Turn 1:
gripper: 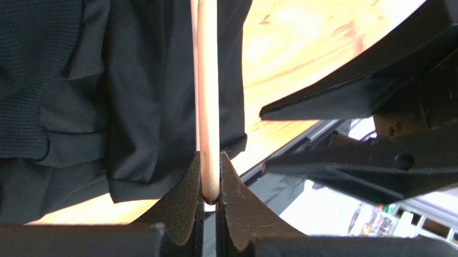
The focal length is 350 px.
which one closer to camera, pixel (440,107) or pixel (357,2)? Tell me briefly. Looking at pixel (440,107) and pixel (357,2), the camera sits closer to pixel (440,107).
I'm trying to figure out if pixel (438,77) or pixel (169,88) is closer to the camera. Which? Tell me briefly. Of pixel (438,77) and pixel (169,88), the one in front from the camera's view is pixel (438,77).
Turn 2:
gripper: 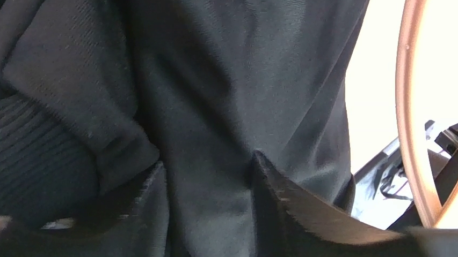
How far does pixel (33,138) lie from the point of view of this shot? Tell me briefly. In this image, the depth of pixel (33,138) is roughly 0.088 m.
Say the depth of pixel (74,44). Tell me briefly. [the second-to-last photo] In camera coordinates, pixel (74,44) has a depth of 0.191 m.
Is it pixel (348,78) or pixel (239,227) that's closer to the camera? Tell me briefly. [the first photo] Depth-wise, of pixel (348,78) and pixel (239,227), the nearer is pixel (239,227).
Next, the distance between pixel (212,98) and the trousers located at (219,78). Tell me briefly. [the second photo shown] A straight line from pixel (212,98) to the trousers located at (219,78) would be 0.008 m long.
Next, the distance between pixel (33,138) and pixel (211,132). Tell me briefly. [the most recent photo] The real-world distance between pixel (33,138) and pixel (211,132) is approximately 0.061 m.
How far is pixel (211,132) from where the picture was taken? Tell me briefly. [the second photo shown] The z-distance from the camera to pixel (211,132) is 0.131 m.
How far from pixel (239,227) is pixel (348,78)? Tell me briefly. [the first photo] Straight-line distance, pixel (348,78) to pixel (239,227): 0.149 m.
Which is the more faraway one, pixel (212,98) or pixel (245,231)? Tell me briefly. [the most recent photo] Seen from the camera, of pixel (212,98) and pixel (245,231) the further one is pixel (245,231).
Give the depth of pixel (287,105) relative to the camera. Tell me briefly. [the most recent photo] The z-distance from the camera to pixel (287,105) is 0.154 m.
